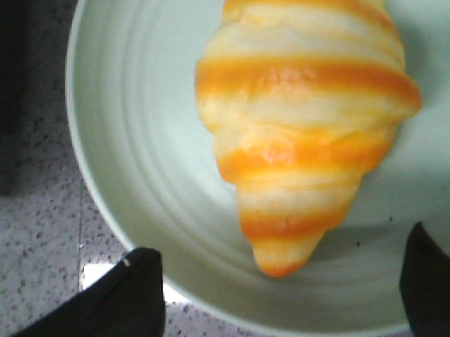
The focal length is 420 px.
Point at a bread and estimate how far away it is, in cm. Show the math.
Location: (305, 91)
Edge pixels: (214, 139), (405, 71)
Size in the image = √((405 - 214)² + (139 - 71)²) = 203 px
Real size ≈ 7.2 cm
Distance from the camera = focal length · real size / size in the image = 420 · 7.2 / 203 = 14.9 cm
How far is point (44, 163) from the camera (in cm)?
19.9
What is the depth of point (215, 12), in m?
0.19
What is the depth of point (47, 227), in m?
0.20
